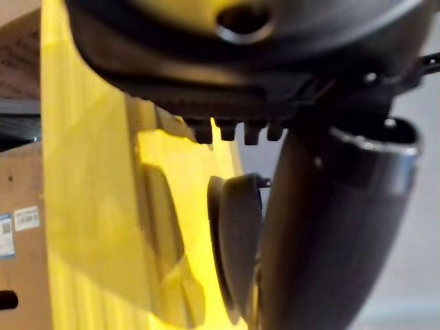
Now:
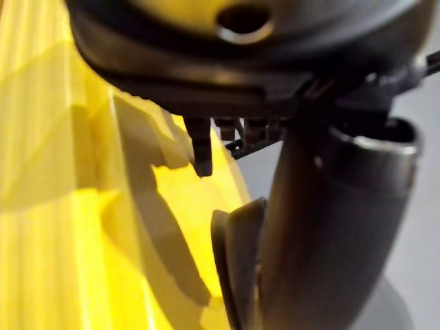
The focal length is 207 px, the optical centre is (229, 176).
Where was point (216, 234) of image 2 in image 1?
[211, 194]
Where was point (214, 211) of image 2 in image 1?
[211, 177]
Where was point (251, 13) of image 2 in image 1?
on the gripper
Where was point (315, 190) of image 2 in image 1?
on the gripper
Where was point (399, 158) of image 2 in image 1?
on the gripper
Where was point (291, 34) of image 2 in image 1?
on the gripper
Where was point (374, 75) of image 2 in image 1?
on the gripper
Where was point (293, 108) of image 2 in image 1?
on the gripper
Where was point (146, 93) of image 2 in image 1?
on the gripper
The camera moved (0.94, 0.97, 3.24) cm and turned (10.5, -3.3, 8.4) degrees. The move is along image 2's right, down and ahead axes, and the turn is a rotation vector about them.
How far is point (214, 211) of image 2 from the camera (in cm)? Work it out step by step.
In image 1: (211, 177)
Lens distortion: small
With the camera's turn undone = (211, 177) rotated by (-10.5, 3.3, -8.4) degrees = (226, 217)
Disparity in x = 226 - 214 = 12 px
Pixels from centre = 226 - 229 = -3 px
Depth = (focal length * move right - pixels from centre * move ahead) / disparity = (207 * 0.94 - (-3) * 3.24) / 12 = (194.58 - (-9.72)) / 12 = 204.3 / 12 = 17.0 cm
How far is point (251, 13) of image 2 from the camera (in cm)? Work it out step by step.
In image 1: it moves with the camera, so can't triangulate
Estimated depth ≈ 3.7 cm
